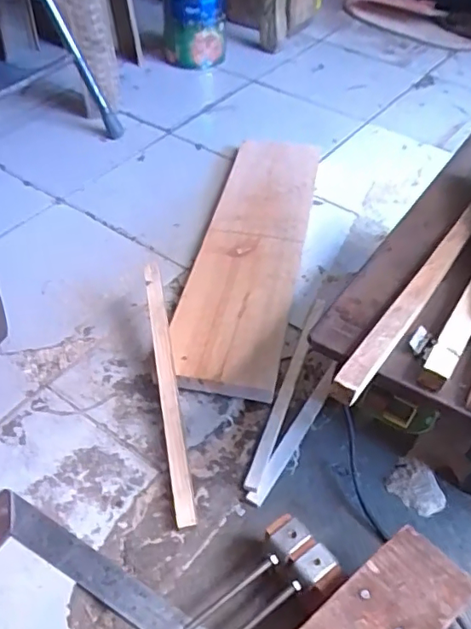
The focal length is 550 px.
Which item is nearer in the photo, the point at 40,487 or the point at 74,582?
the point at 74,582

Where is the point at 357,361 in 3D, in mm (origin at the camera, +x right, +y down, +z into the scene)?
(97, 39, 446)

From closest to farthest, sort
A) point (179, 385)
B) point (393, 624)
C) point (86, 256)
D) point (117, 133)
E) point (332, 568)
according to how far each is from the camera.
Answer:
point (393, 624) < point (332, 568) < point (179, 385) < point (86, 256) < point (117, 133)

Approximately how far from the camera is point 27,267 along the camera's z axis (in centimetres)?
89.3

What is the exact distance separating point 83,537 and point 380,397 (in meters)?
0.350

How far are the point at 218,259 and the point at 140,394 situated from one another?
26.7cm

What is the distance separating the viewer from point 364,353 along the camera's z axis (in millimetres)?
451

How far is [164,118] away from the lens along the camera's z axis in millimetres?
1230

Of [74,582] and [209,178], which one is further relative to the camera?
[209,178]

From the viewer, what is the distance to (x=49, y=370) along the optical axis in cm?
74.0

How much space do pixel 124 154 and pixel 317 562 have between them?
901mm

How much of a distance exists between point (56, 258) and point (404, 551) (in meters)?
0.653

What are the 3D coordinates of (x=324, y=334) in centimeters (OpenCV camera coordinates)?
(7.9, 1.9, 49.6)

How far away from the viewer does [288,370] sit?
0.749 meters

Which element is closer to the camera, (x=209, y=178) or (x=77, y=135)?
(x=209, y=178)

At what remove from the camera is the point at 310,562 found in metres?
0.503

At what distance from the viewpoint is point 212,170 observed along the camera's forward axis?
1.071 metres

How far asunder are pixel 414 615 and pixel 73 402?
45.9cm

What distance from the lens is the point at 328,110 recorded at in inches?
48.72

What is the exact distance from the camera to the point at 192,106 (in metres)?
1.266

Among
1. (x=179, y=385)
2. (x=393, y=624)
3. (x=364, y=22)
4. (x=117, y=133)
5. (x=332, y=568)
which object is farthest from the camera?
(x=364, y=22)

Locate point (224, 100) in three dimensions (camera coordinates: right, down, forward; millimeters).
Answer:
(-27, -475, 1296)

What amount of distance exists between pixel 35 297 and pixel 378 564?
0.624 metres
